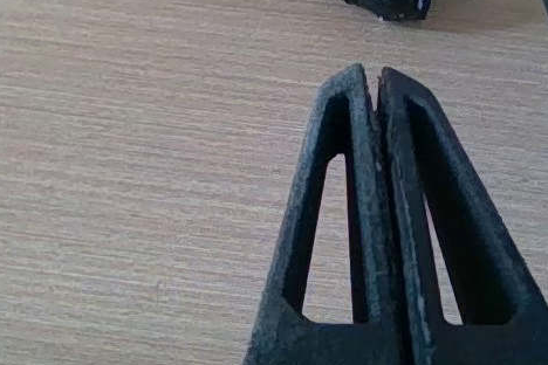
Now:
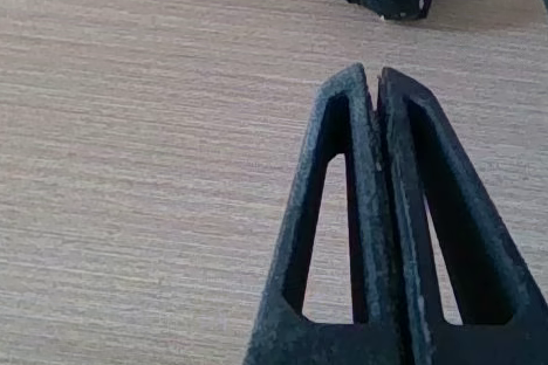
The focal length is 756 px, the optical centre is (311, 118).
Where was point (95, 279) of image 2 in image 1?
[92, 282]
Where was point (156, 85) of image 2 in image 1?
[153, 87]
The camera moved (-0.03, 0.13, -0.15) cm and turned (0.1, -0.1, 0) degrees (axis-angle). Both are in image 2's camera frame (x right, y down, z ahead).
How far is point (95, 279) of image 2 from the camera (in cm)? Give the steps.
Same point in image 1: (92, 282)
Lens distortion: small
Corrected for the turn = (92, 282) rotated by (-0.1, 0.1, 0) degrees = (93, 283)
Parallax in y = 283 − 279 = 4 px, too small to triangulate
Estimated depth ≈ 23.1 cm
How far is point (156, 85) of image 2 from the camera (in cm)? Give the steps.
Same point in image 1: (153, 87)
Lens distortion: small
Corrected for the turn = (153, 87) rotated by (-0.1, 0.1, 0) degrees = (154, 88)
Parallax in y = 88 − 85 = 3 px, too small to triangulate
Estimated depth ≈ 26.7 cm
